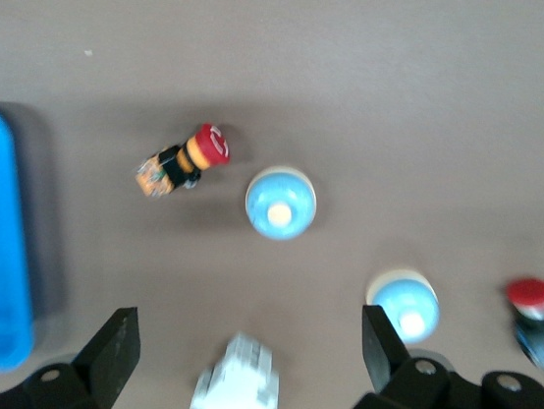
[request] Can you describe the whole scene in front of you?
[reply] I'm looking down at a plain grey surface with several small objects spread across it, including two round blue domed objects with pale centres and two items with red ends. A bright blue object is cut off at the left edge, and a whitish object sits near the bottom. My two dark gripper fingers show at the bottom of the view.
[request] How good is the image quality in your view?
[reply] The picture is evenly lit but a little soft, so fine details are hard to make out.
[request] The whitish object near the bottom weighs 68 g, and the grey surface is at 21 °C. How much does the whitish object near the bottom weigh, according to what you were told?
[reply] It weighs 68 g.
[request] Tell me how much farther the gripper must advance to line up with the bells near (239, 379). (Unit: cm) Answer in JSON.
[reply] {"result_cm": 17.9}
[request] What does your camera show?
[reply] It shows small colourful objects scattered on a grey surface, with my dark gripper fingers in the foreground.
